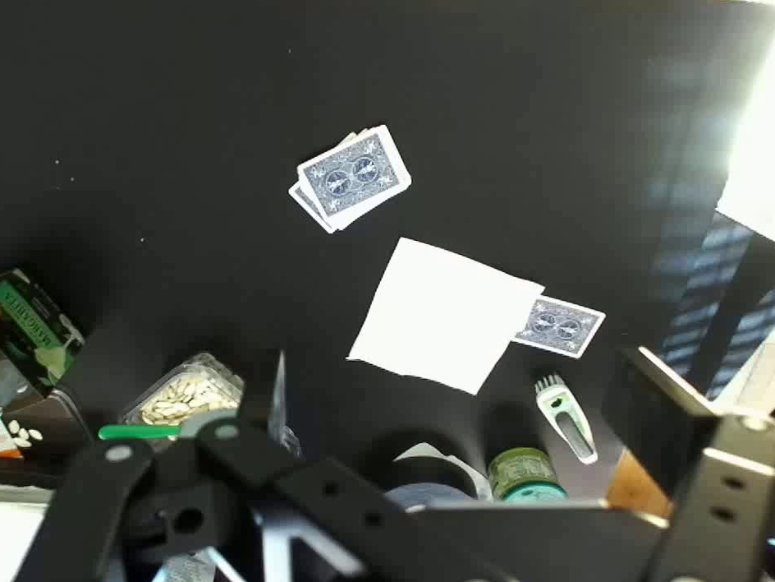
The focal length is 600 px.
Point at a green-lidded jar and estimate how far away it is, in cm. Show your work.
Position in the image: (524, 479)
Endpoints: (490, 479), (554, 472)
Apparent size = √((554 − 490)² + (479 − 472)²) = 64 px
Actual size ≈ 7.7 cm
Distance from the camera = focal length × actual size / apparent size = 600 × 7.7 / 64 = 72.2 cm
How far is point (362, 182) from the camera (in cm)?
59.2
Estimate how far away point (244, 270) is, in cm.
64.8
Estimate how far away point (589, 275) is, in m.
0.63
